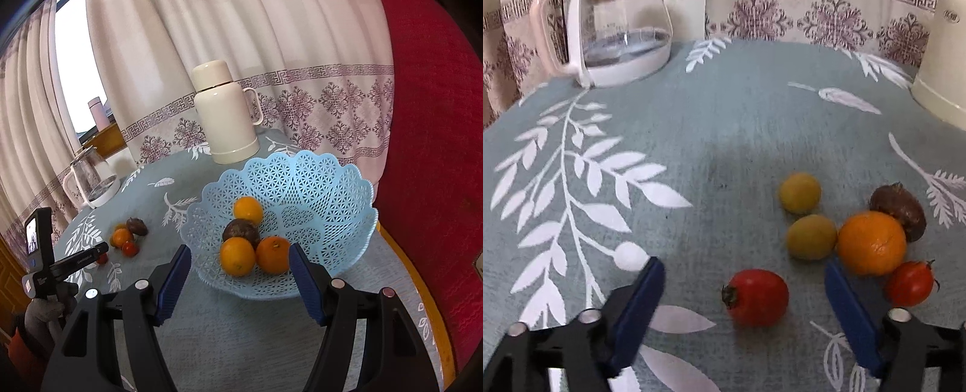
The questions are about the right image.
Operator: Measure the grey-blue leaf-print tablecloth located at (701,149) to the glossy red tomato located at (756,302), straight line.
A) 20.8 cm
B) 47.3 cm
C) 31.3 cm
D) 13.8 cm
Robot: D)
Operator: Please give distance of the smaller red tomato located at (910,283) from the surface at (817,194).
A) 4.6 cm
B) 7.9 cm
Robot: B)
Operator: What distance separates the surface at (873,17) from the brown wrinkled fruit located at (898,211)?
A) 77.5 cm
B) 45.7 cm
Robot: B)
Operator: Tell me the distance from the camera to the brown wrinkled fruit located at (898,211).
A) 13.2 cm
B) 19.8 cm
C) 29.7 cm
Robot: A)
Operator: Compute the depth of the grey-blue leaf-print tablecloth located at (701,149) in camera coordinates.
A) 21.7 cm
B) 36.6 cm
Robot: A)
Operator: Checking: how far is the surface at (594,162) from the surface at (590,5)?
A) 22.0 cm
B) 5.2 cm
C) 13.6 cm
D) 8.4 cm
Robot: A)
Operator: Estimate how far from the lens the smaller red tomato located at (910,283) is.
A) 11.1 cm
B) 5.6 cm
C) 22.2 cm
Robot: A)
